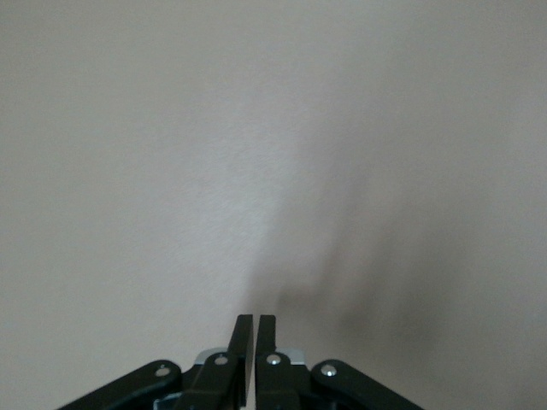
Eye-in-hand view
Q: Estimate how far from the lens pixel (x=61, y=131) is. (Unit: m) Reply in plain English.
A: The distance between the lens and pixel (x=61, y=131) is 0.226 meters.
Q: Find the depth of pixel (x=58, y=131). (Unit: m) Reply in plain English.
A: The distance between the lens and pixel (x=58, y=131) is 0.226 meters.
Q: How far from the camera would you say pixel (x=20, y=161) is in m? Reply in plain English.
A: From the viewpoint of this photo, pixel (x=20, y=161) is 0.226 meters away.
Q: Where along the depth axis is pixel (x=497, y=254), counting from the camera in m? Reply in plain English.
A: Pixel (x=497, y=254) has a depth from the camera of 0.206 meters.
